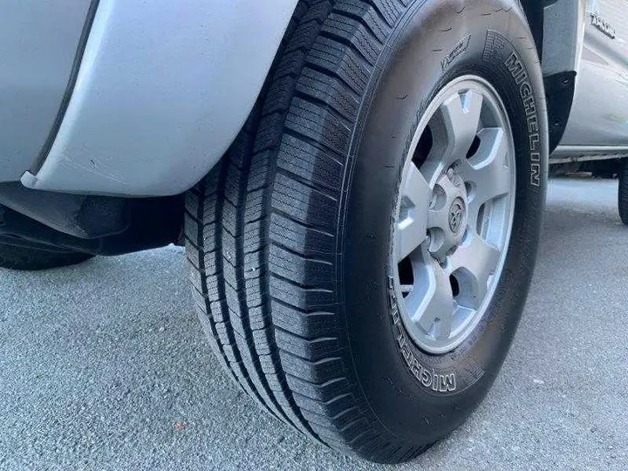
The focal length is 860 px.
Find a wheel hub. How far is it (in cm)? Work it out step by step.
Pixel: (454, 215)
Opposite edges: (433, 353), (473, 76)
Span in the image = sqrt((473 - 433)^2 + (353 - 76)^2) = 280 px
Real span: about 42.0 cm
Distance = focal length * real span / span in the image = 860 * 42.0 / 280 = 129.0 cm
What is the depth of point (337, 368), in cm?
108.1
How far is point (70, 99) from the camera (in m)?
0.928
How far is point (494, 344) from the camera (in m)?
1.367
